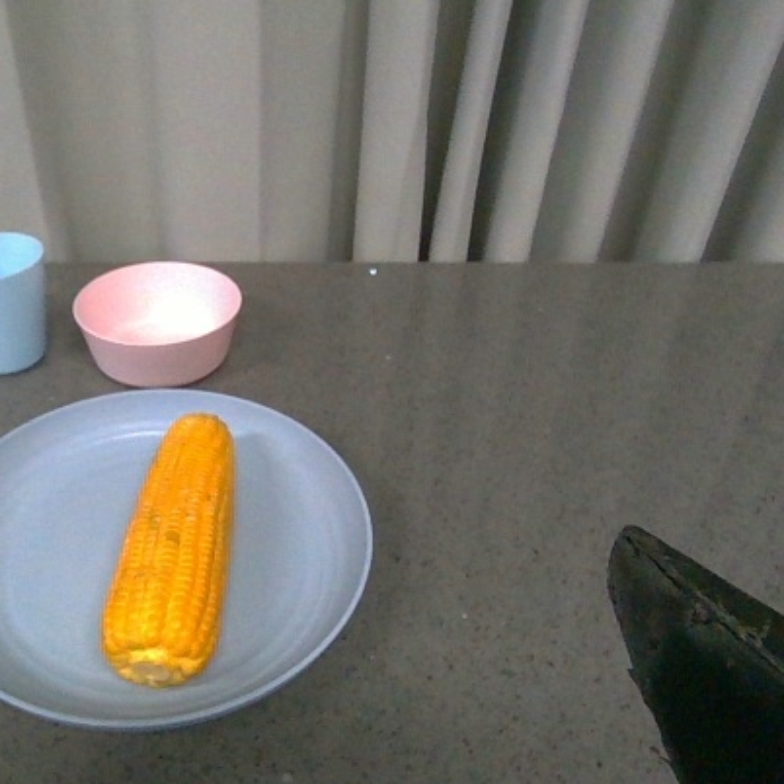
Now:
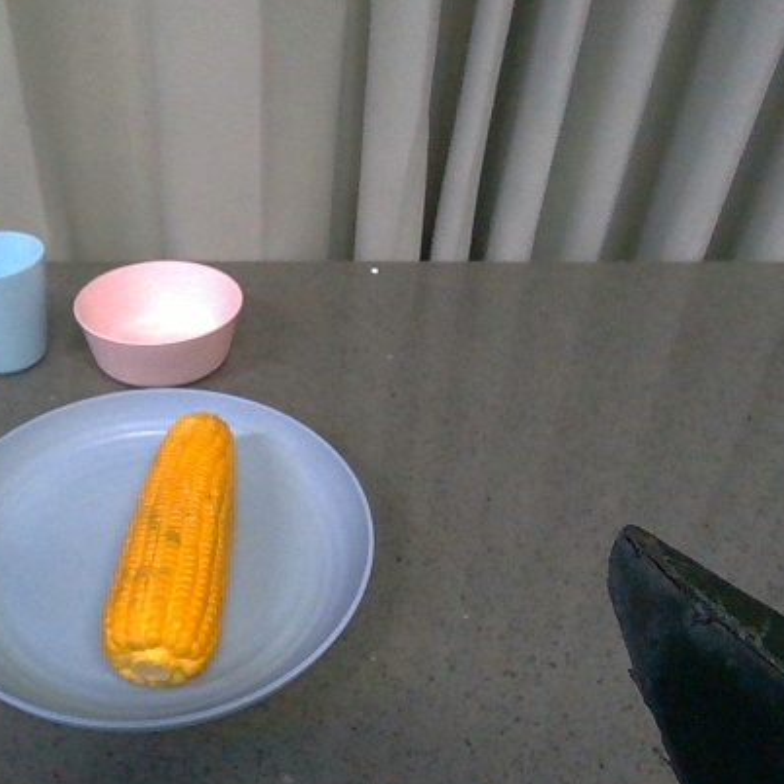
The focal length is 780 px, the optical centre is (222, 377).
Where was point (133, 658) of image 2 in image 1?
[132, 657]
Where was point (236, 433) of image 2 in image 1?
[235, 434]
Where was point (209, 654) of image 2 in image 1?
[208, 654]
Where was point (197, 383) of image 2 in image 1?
[196, 383]
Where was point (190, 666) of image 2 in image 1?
[189, 665]
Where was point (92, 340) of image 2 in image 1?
[91, 341]
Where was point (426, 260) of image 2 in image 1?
[424, 261]
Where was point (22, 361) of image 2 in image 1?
[21, 362]
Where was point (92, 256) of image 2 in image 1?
[91, 257]
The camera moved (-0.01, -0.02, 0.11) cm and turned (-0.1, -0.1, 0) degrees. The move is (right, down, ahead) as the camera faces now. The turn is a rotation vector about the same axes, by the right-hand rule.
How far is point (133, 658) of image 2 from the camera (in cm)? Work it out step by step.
Same point in image 1: (132, 657)
Lens distortion: small
Without the rotation = (132, 657) rotated by (0.1, 0.1, 0) degrees = (133, 655)
Disparity in y = 655 - 658 = -3 px, too small to triangulate
Depth: about 32.6 cm
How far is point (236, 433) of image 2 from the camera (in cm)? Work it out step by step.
Same point in image 1: (235, 434)
Lens distortion: small
Without the rotation = (235, 434) rotated by (0.1, 0.1, 0) degrees = (236, 433)
Disparity in x = 236 - 236 = 0 px, too small to triangulate
Depth: about 47.8 cm
